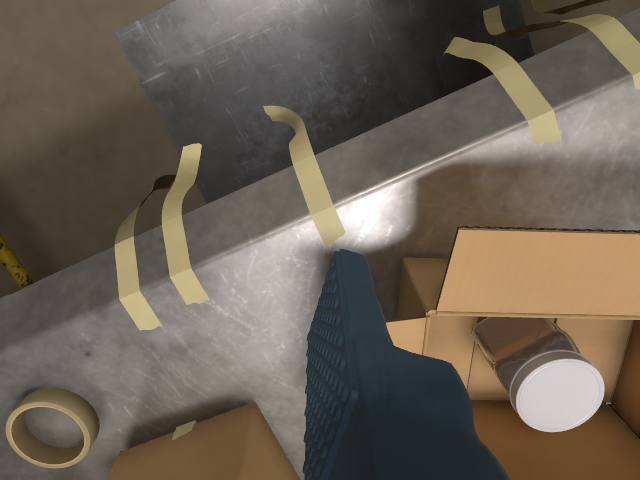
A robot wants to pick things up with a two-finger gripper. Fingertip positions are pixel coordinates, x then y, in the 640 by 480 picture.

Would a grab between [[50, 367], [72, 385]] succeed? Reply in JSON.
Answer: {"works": false, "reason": "misses"}

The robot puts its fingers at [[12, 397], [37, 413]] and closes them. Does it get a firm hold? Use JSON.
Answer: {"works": true}

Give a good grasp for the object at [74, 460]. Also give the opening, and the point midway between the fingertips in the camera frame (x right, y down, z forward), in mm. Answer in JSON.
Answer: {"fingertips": [[11, 398], [36, 412]], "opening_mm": 30, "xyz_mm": [-323, 181, 508]}

